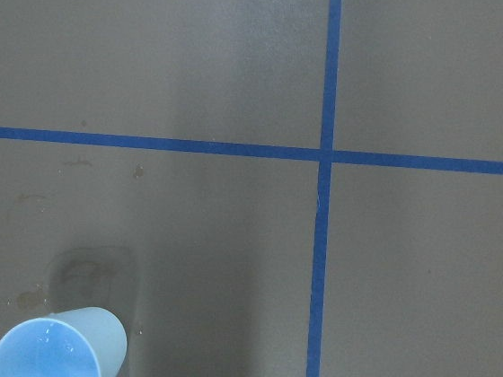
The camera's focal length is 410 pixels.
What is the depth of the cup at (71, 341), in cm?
29.9
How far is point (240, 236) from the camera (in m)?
0.34
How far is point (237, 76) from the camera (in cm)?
35.3
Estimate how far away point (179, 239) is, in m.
0.34
